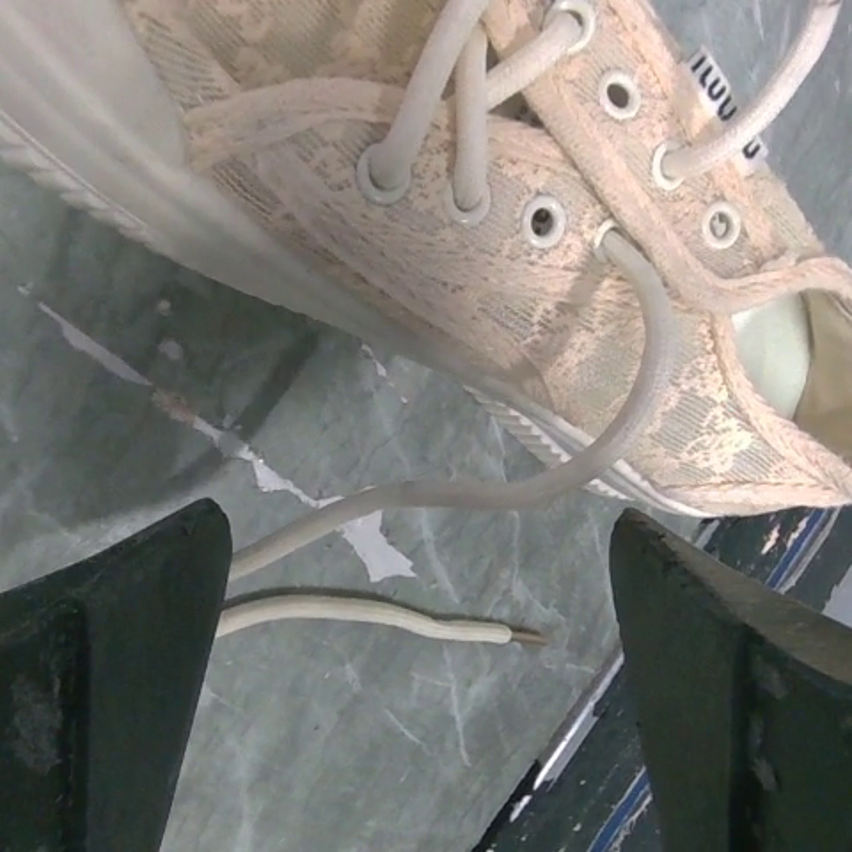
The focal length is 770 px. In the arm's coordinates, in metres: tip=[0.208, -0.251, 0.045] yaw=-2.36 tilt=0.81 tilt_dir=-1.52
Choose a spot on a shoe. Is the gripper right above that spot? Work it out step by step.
Shoe: at (551, 268)
Spot straight below the gripper: (319, 456)
Gap right in the image ≈ 0.020 m
Gap up in the image ≈ 0.047 m
Image right, in the arm's axes = (cos(yaw), sin(yaw)) = (cos(-2.36), sin(-2.36)) = (-0.710, -0.704)
Image up, in the arm's axes = (-sin(yaw), cos(yaw)) = (0.704, -0.710)
Move = gap right · image right + gap up · image up = 0.020 · (-0.710, -0.704) + 0.047 · (0.704, -0.710) = (0.019, -0.047) m
New position = tip + move = (0.208, -0.251) + (0.019, -0.047) = (0.227, -0.298) m
Distance to move = √(0.019² + (-0.047)²) = 0.051 m
Lined up (within 0.02 m)? 0.051 ≥ 0.02, so no
